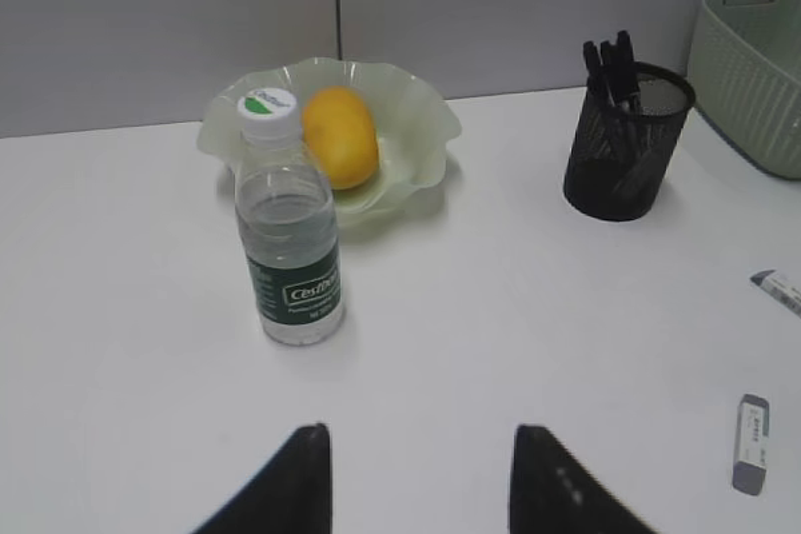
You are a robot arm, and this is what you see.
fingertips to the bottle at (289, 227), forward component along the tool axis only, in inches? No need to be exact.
9 inches.
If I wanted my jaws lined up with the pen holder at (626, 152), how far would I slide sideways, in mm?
Right 156 millimeters.
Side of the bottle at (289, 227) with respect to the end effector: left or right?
Left.
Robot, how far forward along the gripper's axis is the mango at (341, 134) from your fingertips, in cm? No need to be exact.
42 centimeters.
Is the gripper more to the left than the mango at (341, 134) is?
No.
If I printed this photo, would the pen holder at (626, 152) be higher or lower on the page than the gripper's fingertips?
Higher.
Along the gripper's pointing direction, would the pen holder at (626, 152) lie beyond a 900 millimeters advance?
No.
